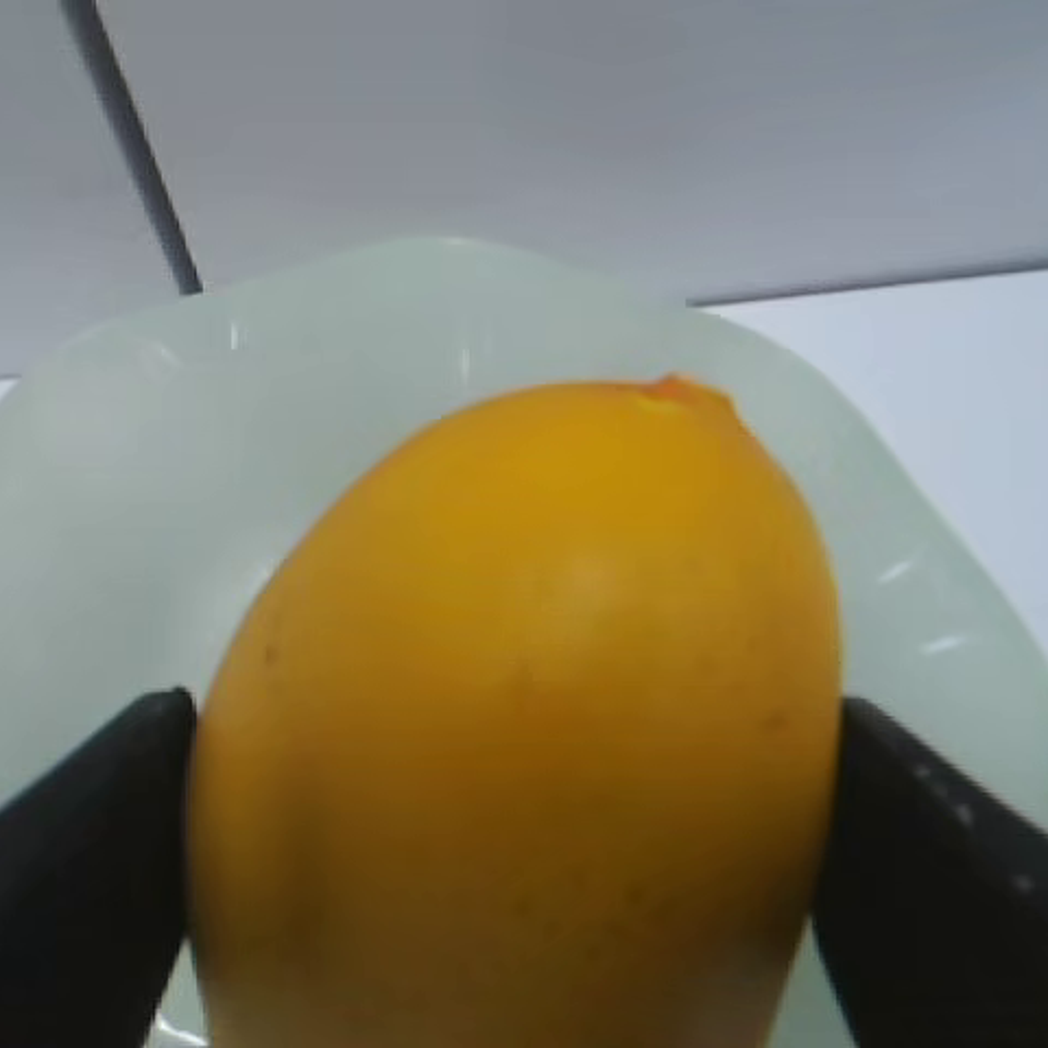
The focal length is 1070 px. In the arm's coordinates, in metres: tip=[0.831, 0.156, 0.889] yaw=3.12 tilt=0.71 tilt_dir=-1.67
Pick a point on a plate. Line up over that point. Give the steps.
Plate: pixel (79, 568)
Spot straight below the gripper: (496, 768)
Offset right in the picture ≈ -0.064 m
Offset up in the picture ≈ 0.036 m
Picture right, in the arm's axes = (cos(yaw), sin(yaw)) = (cos(3.12), sin(3.12)) = (-1.000, 0.022)
Picture up, in the arm's axes = (-sin(yaw), cos(yaw)) = (-0.022, -1.000)
Move = offset right × picture right + offset up × picture up = -0.064 × (-1.000, 0.022) + 0.036 × (-0.022, -1.000) = (0.063, -0.037) m
New position = tip + move = (0.831, 0.156) + (0.063, -0.037) = (0.894, 0.119) m
Length of the move = √(0.063² + (-0.037)²) = 0.073 m
Lined up to begin with (within 0.02 m)? 0.073 ≥ 0.02, so no
